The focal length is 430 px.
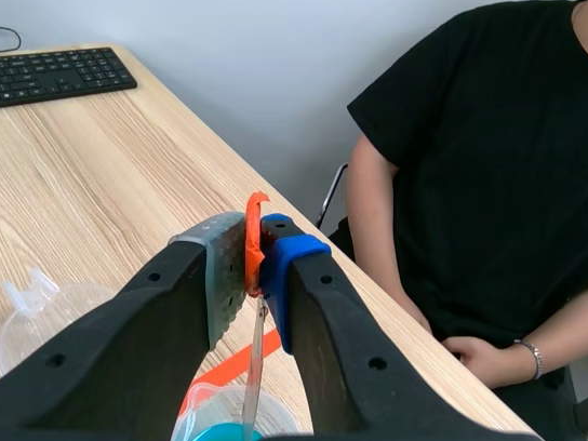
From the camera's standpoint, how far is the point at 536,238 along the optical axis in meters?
0.596

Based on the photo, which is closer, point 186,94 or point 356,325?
point 356,325

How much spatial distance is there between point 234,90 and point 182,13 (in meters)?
0.167

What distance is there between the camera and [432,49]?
626 mm

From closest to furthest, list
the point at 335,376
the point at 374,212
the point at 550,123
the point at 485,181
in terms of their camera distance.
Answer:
1. the point at 335,376
2. the point at 550,123
3. the point at 485,181
4. the point at 374,212

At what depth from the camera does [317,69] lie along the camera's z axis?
0.819m

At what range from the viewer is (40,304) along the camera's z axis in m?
0.330

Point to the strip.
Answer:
[255, 379]

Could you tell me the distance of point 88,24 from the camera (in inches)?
30.23

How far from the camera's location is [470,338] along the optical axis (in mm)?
633

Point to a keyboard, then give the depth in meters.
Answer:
[28,77], 0.633 meters

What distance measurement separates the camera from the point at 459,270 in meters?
0.640

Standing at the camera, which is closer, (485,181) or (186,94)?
(485,181)

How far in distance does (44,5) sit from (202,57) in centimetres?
28.7

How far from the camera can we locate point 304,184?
1.013 meters

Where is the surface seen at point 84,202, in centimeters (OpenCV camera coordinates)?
(-25.4, -2.2, 51.1)

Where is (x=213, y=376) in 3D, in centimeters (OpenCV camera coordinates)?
(-7.6, 14.8, 39.9)

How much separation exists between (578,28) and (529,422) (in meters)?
0.554

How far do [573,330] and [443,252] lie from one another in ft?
0.747
